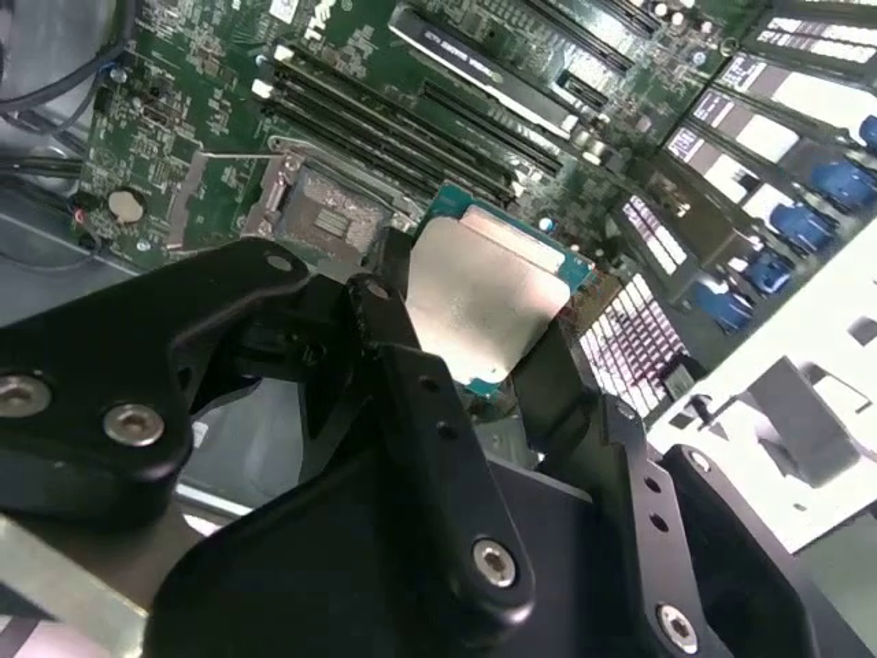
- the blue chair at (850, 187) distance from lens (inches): 7.6
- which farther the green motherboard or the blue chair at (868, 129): green motherboard
